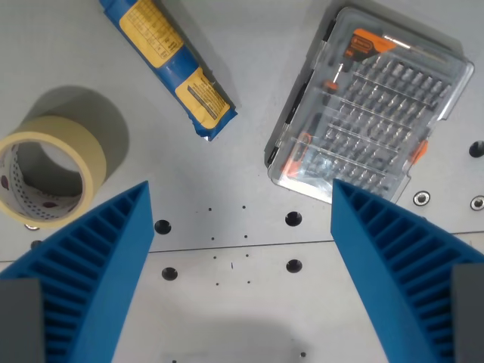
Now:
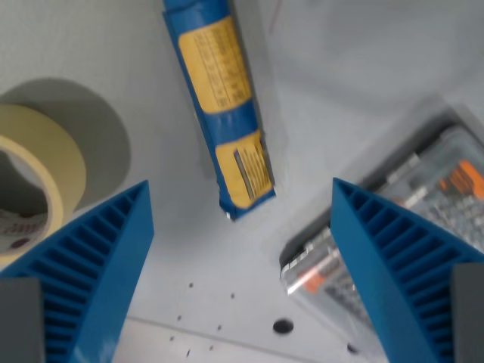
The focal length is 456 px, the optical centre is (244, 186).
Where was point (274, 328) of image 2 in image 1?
[287, 223]
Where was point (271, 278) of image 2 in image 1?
[266, 182]
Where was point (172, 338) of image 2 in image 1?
[214, 257]
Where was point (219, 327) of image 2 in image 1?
[245, 236]
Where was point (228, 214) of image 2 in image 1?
[206, 138]
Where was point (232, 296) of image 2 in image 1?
[243, 207]
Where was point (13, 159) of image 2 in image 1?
[52, 156]
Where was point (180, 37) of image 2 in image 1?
[119, 22]
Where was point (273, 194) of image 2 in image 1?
[235, 113]
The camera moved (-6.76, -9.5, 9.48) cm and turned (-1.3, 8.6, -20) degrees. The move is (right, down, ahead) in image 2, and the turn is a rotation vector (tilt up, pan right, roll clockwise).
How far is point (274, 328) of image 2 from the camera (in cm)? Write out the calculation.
Same point in image 1: (287, 223)
Lens distortion: small
Without the rotation = (287, 223) rotated by (1.3, -8.6, 20) degrees = (206, 213)
Shift in y = 213 - 328 = -115 px
Pixels from centre = 213 - 186 = 27 px
Depth = (focal length * move down - pixels from centre * move ahead) / shift = (456 * (-9.5) - 27 * 9.48) / (-115) = (-4332 - 255.96) / (-115) = -4587.96 / (-115) = 39.9 cm
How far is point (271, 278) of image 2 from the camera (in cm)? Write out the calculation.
Same point in image 1: (266, 182)
Lens distortion: small
Without the rotation = (266, 182) rotated by (1.3, -8.6, 20) degrees = (201, 168)
Shift in y = 168 - 278 = -110 px
Pixels from centre = 168 - 186 = -18 px
Depth = (focal length * move down - pixels from centre * move ahead) / shift = (456 * (-9.5) - (-18) * 9.48) / (-110) = (-4332 - (-170.64)) / (-110) = -4161.36 / (-110) = 37.8 cm
